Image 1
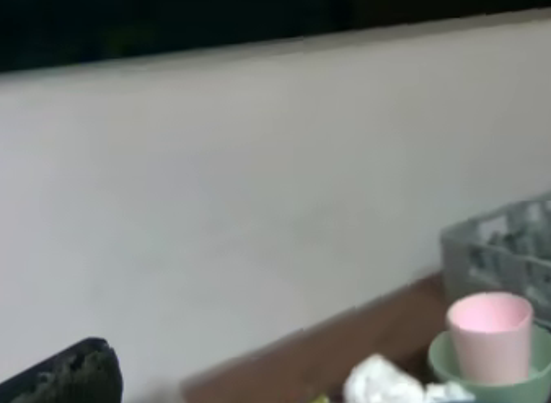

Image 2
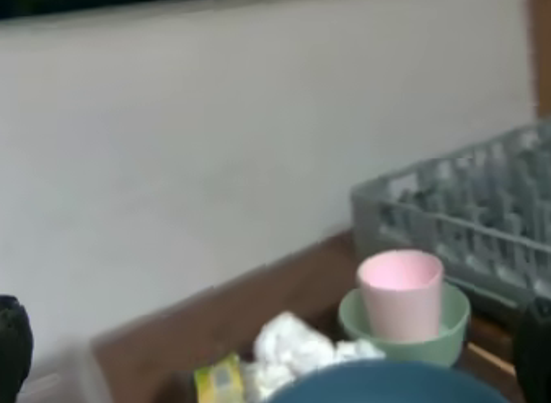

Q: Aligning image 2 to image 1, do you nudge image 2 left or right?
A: right
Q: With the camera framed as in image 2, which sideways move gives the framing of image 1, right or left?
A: left
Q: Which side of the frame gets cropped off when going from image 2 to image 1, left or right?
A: right
